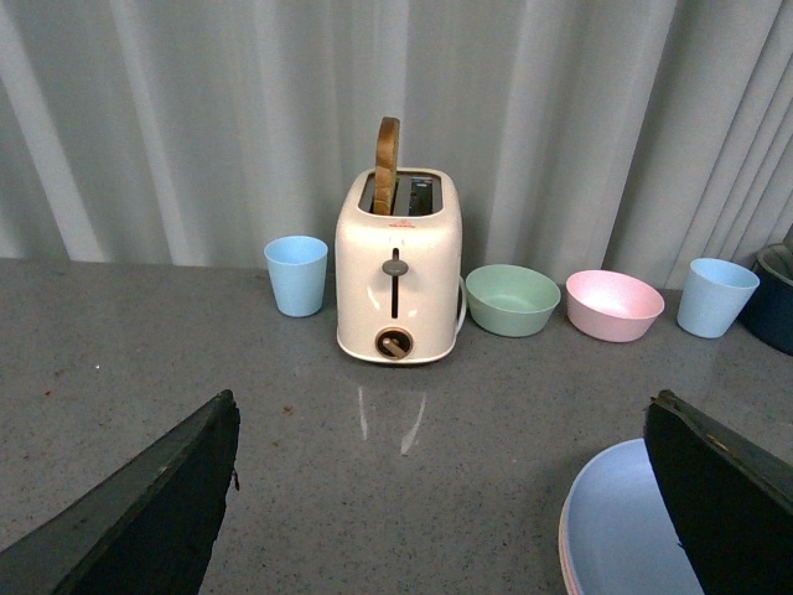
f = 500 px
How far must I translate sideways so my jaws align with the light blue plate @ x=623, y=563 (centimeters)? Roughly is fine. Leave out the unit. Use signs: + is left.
-16
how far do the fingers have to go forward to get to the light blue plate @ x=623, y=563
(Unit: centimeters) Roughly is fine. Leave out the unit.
14
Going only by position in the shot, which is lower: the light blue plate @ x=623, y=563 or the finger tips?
the light blue plate @ x=623, y=563
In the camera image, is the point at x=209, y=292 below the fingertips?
no
